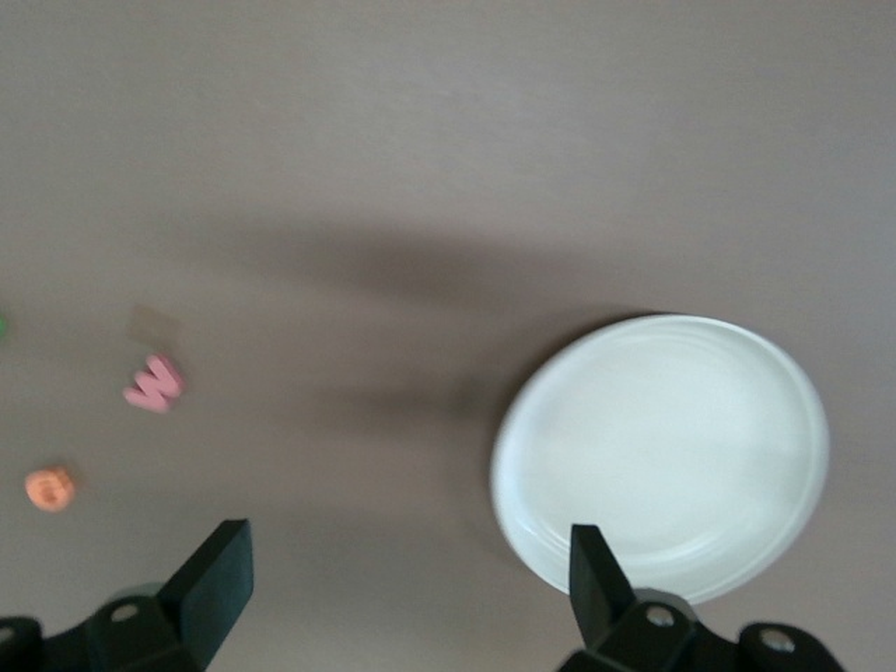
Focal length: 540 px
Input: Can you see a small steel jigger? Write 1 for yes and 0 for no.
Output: 0
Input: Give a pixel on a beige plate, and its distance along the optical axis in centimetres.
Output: x=660, y=455, 34.4 cm
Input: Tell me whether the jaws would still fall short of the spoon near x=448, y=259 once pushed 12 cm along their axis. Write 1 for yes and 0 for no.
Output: No spoon visible
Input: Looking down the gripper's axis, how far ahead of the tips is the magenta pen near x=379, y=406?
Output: No magenta pen in this image
